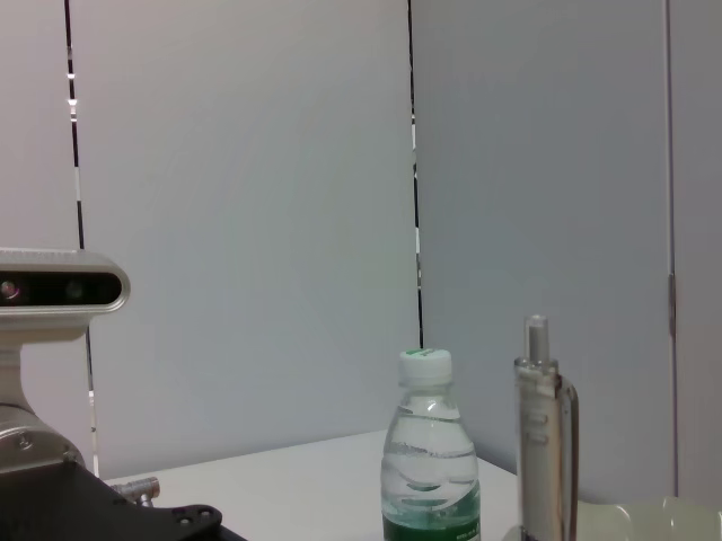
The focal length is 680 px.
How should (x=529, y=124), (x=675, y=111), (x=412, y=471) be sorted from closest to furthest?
1. (x=412, y=471)
2. (x=675, y=111)
3. (x=529, y=124)

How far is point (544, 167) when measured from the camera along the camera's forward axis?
0.66 metres

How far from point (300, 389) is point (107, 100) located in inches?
15.42

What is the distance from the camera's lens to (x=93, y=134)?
0.72 m

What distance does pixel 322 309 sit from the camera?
837 mm

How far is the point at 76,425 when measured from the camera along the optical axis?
28.90 inches

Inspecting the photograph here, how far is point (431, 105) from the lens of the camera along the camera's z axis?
836 millimetres

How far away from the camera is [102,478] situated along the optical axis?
2.459ft

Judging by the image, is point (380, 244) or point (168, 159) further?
point (380, 244)

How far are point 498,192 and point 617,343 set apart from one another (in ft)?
0.71

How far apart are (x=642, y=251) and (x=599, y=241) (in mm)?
47

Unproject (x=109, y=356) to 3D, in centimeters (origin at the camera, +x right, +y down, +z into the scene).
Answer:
(-27.9, 9.1, 74.2)

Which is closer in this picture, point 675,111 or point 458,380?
point 675,111

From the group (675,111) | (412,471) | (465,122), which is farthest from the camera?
(465,122)

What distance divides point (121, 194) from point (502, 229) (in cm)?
40.8

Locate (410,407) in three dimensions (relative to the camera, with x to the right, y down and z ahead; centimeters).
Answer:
(2.5, 8.1, 40.6)

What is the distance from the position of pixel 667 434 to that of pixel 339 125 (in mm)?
501

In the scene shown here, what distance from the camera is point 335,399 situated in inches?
33.61

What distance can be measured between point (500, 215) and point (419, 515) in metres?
0.40

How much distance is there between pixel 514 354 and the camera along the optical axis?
2.358 ft

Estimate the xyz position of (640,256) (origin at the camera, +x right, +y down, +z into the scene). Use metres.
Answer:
(0.220, -0.013, 0.557)

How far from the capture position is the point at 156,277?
755mm
